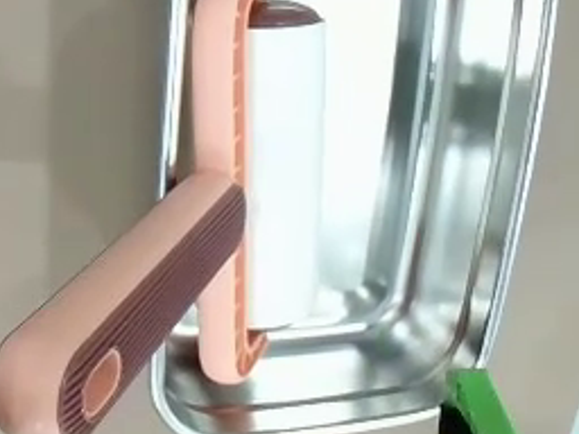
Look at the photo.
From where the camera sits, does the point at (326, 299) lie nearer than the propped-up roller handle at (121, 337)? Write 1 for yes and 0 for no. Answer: 0
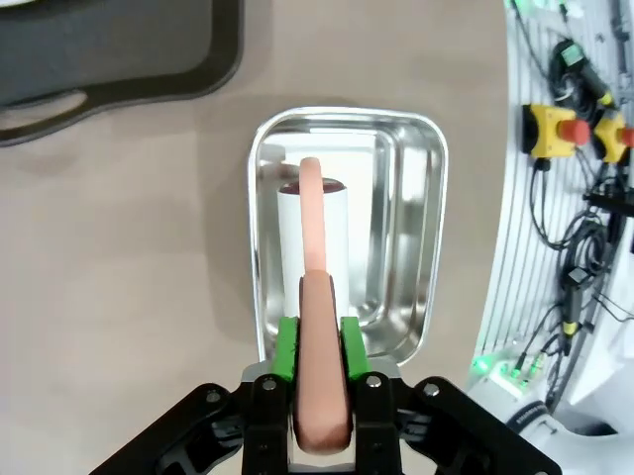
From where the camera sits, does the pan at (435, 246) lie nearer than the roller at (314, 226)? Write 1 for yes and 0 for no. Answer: 0
